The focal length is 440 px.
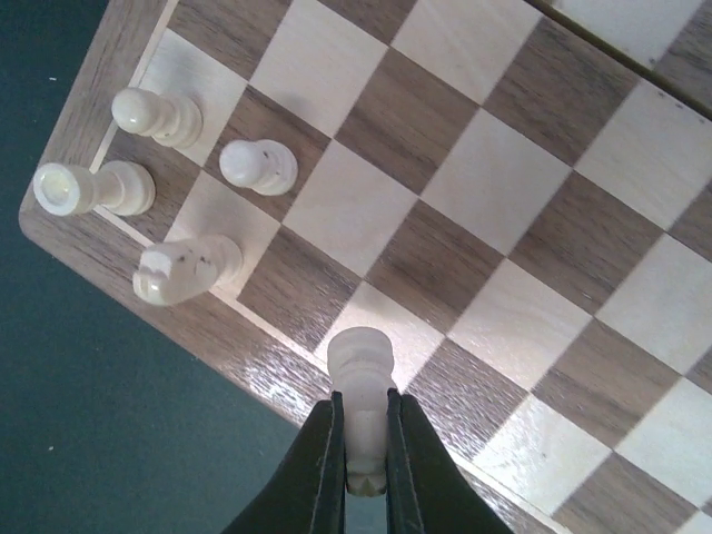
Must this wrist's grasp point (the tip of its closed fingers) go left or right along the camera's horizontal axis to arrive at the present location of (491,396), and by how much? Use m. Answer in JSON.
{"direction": "right", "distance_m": 0.040}

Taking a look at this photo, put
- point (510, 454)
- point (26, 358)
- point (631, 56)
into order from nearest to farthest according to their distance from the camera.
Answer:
point (631, 56)
point (510, 454)
point (26, 358)

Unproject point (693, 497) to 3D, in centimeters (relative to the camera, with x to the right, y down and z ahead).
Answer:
(10.2, 6.8, 12.9)

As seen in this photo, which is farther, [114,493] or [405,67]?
[114,493]

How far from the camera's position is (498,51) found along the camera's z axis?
117mm

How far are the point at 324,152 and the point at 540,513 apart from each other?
132mm

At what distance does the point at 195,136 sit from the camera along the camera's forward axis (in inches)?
5.21

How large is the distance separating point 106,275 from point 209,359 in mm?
46

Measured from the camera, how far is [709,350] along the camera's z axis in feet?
0.398

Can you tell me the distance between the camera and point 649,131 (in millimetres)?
114

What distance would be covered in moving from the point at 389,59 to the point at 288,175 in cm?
4.3

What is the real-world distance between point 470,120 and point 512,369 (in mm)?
74

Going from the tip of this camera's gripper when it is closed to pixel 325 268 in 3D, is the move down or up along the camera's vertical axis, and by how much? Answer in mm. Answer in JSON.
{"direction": "up", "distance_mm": 33}

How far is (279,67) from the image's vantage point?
0.416 feet

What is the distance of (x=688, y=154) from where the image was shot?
114mm

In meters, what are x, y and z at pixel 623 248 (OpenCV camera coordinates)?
(0.076, -0.005, 0.120)

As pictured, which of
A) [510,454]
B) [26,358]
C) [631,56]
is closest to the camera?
[631,56]

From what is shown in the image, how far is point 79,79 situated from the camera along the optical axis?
0.137 metres

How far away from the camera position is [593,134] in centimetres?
11.7

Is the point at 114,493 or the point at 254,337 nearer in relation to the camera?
the point at 254,337

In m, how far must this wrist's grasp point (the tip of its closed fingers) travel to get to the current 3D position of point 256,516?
0.046

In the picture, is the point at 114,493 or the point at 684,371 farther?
the point at 114,493

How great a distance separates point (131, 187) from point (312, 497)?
0.363 ft

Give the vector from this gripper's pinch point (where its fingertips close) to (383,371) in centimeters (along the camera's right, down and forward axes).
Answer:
(0.5, -0.8, 1.0)

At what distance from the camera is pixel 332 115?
12.7 cm

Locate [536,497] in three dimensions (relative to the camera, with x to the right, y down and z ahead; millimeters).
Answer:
(59, 73, 137)

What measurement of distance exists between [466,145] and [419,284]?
42 millimetres
